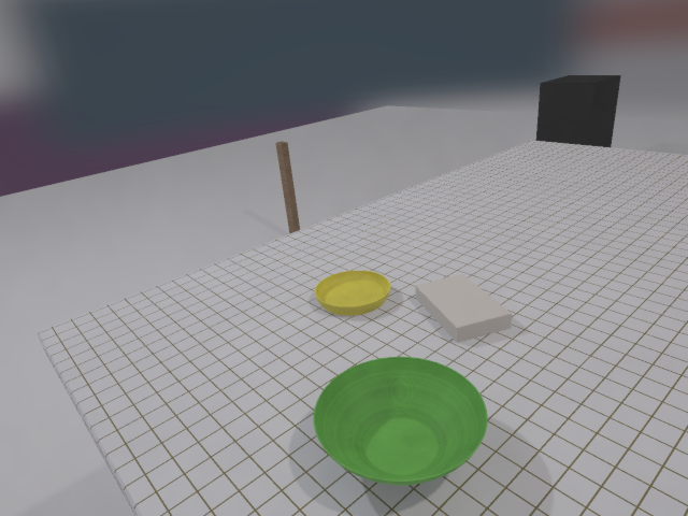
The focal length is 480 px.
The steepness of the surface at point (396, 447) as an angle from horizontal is 0 deg.
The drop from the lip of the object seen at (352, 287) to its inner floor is 0.012 metres.
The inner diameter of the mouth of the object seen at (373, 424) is 0.128 metres.
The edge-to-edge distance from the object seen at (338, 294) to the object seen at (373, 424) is 0.137 metres.
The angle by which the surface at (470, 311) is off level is 0 deg.
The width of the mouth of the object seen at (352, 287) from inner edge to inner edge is 0.091 metres.
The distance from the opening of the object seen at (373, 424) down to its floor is 0.037 metres.
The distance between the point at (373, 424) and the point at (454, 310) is 0.174 metres.
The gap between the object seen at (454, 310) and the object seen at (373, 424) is 0.089 metres.
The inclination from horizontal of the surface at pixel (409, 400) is 39 deg.
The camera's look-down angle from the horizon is 25 deg.
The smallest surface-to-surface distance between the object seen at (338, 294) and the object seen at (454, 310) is 0.030 metres.
